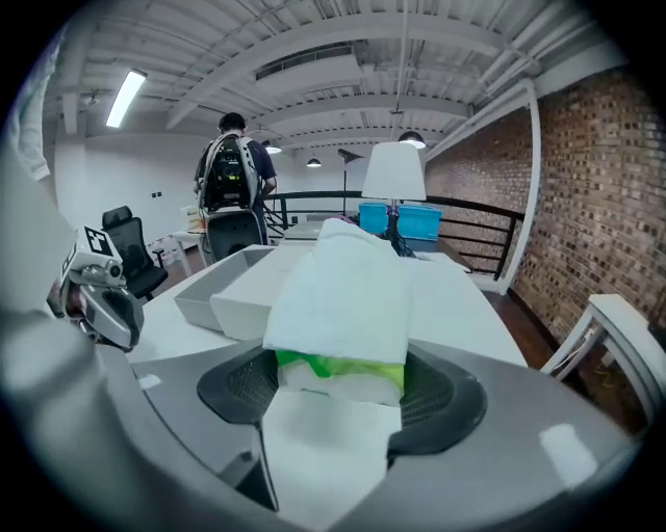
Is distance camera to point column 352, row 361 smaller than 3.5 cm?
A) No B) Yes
A
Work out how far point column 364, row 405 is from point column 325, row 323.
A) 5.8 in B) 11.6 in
A
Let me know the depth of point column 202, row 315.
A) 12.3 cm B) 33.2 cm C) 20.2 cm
C
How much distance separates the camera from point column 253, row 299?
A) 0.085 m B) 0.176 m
B
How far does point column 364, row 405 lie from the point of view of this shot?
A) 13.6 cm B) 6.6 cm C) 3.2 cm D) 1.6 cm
A
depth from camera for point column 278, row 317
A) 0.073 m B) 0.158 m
A
